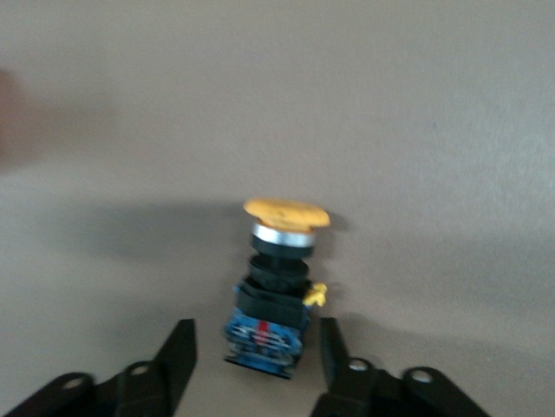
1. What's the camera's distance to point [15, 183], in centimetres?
18.8
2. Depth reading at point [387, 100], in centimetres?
15.1
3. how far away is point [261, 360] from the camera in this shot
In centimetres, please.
14.3
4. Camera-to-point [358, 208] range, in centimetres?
15.3
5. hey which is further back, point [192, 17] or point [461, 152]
point [192, 17]
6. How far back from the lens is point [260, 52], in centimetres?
16.1
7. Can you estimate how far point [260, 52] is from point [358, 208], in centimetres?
8.8
